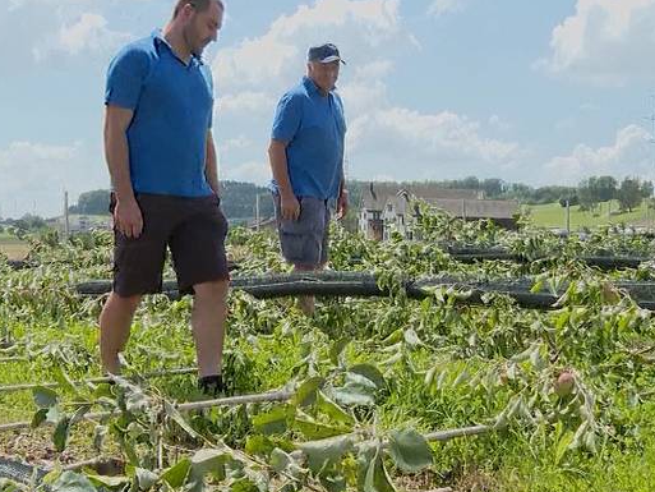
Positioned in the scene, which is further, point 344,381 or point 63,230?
point 63,230

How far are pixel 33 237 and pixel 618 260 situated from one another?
8183mm

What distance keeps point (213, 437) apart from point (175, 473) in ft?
4.50

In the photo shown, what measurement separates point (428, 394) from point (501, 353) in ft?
2.71

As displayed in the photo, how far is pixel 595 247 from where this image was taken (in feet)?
30.3

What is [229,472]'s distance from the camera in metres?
1.82

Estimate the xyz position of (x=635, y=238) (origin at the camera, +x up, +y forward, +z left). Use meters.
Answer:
(0.08, 11.06, -3.40)

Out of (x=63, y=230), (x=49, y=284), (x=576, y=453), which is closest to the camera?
(x=576, y=453)

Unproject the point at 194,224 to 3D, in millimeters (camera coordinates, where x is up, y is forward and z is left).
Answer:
(89, 4040, 545)

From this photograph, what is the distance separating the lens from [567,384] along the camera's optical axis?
3.00 m

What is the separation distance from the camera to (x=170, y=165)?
4.01 metres

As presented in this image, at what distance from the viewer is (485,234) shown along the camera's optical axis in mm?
10142

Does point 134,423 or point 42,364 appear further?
point 42,364

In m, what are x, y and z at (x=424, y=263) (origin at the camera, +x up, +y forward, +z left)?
(-0.12, 6.64, -0.65)

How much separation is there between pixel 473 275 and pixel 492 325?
1.54 meters

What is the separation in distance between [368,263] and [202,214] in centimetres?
424

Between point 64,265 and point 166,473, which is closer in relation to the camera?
point 166,473

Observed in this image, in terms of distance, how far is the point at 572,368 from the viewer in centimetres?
316

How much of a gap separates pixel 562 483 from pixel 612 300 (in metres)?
1.56

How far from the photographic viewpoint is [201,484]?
1.80 m

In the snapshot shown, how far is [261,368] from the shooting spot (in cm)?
428

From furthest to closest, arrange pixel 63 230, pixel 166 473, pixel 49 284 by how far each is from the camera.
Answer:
pixel 63 230, pixel 49 284, pixel 166 473

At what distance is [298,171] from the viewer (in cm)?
630
